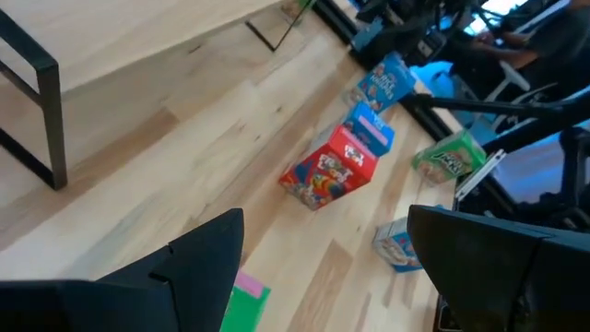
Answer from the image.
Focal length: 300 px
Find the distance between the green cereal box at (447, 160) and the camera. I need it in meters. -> 0.621 m
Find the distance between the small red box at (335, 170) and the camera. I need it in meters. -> 0.373 m
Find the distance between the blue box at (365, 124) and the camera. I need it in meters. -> 0.407 m
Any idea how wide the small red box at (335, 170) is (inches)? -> 3.0 in
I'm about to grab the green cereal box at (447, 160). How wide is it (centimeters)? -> 8.4 cm
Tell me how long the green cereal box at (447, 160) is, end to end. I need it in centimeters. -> 12.8 cm
